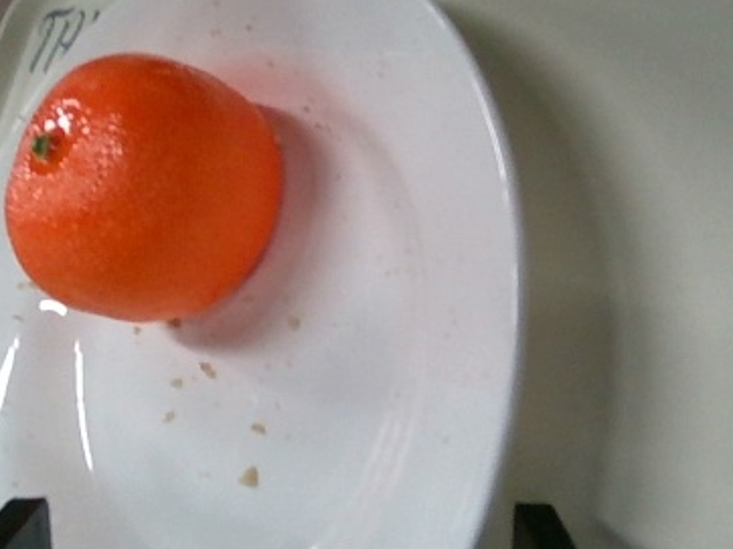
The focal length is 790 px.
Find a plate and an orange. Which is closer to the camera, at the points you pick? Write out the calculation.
Plate: at (266, 471), depth ≈ 20.7 cm
Orange: at (144, 183), depth ≈ 18.5 cm
Depths: 18.5 < 20.7
Answer: orange
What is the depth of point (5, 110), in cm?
35.9
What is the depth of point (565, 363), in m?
0.165
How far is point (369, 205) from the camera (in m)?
0.202
